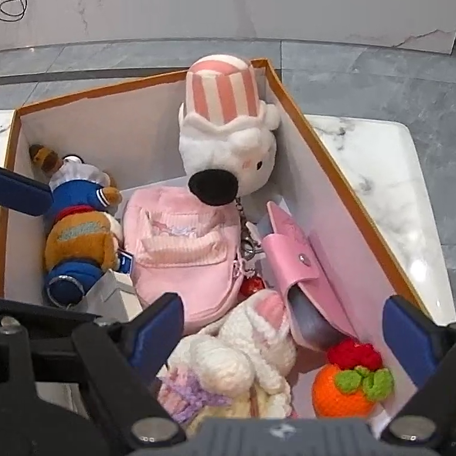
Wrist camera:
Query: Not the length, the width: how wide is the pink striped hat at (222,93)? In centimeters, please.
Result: 5
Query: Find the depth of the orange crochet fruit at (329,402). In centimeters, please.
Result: 25
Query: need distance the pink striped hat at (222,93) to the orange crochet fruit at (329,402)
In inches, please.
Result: 9
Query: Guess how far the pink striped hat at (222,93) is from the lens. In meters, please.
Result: 0.30
